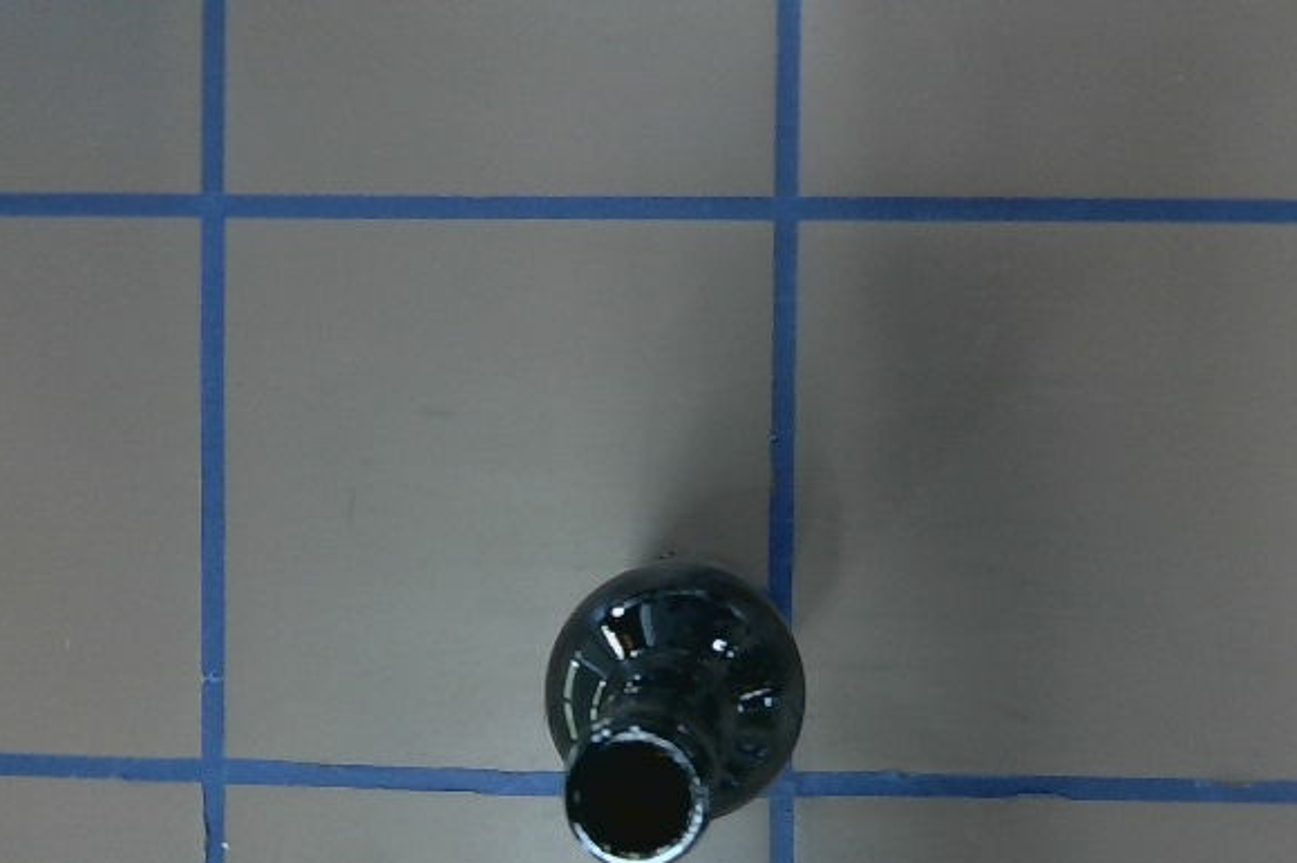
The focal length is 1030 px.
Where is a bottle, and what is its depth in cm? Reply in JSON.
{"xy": [674, 671], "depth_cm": 25.3}
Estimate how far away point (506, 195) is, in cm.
42.8
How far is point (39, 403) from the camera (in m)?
0.436
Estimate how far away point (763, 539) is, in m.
0.431
